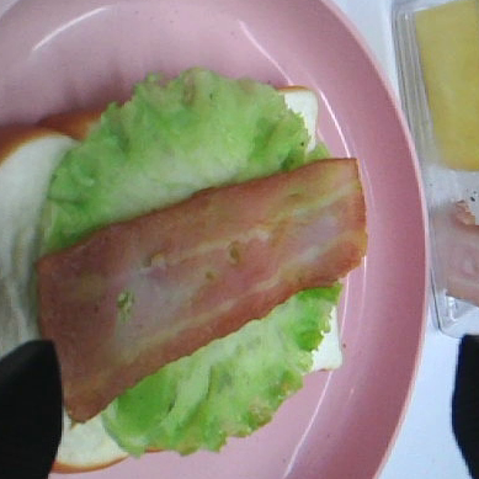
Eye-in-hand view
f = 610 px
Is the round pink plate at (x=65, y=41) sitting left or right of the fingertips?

left

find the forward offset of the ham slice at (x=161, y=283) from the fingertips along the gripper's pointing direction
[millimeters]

45

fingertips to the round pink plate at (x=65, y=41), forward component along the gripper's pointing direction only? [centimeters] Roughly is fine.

8

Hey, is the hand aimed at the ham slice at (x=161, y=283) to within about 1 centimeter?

No.

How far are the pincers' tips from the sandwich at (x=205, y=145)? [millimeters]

83

